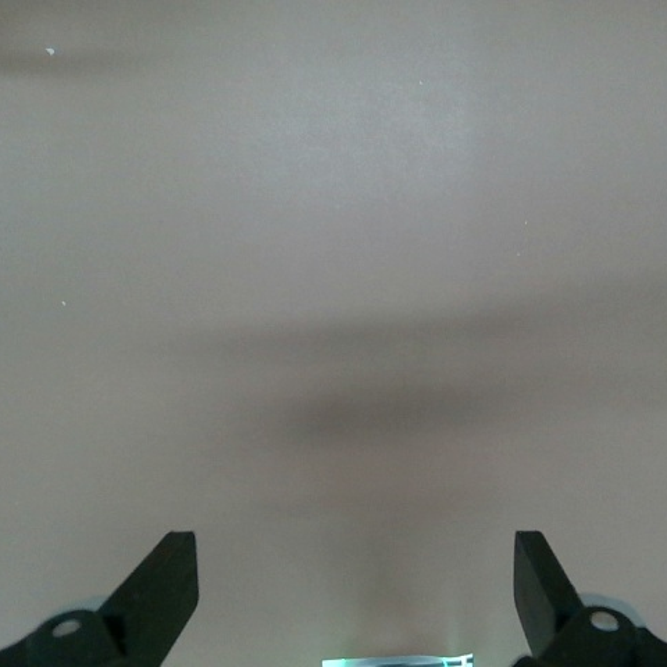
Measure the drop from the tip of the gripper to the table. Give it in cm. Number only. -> 42.5
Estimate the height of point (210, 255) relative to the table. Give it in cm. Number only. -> 0.0
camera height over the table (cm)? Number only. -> 56.8
